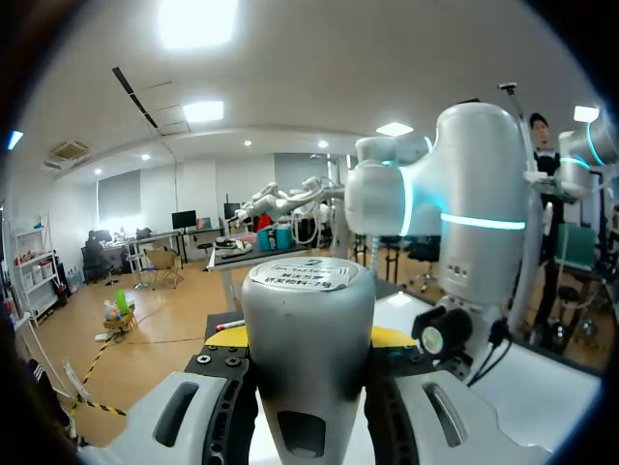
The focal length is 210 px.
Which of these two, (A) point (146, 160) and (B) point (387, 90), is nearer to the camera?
(B) point (387, 90)

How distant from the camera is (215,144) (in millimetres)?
3571

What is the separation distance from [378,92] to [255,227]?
11.195 ft

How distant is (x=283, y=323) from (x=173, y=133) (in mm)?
4041

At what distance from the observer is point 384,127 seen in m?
3.571

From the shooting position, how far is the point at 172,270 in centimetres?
321.8

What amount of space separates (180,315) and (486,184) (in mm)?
2650

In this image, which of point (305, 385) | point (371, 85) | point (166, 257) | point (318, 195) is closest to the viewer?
point (305, 385)

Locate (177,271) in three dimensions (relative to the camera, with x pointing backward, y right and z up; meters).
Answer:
(-3.215, -2.590, -0.599)

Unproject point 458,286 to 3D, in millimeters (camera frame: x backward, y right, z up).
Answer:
(-154, 135, -43)

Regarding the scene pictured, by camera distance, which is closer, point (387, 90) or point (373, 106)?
point (387, 90)

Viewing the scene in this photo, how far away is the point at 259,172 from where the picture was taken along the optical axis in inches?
189.55

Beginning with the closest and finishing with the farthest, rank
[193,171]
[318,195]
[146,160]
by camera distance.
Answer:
[318,195]
[146,160]
[193,171]

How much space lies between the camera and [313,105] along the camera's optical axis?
2713 mm

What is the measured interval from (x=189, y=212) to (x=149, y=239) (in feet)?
3.745

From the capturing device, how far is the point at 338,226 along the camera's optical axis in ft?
7.707

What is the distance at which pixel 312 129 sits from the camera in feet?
12.186

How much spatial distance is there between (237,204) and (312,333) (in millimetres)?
4615

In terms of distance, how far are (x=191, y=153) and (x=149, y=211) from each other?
172.0 centimetres

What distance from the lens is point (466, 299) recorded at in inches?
5.80

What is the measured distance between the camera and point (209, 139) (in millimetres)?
3176

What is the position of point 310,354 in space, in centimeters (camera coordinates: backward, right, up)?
(-7.0, -0.1, -4.3)

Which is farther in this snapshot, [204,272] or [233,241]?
[204,272]
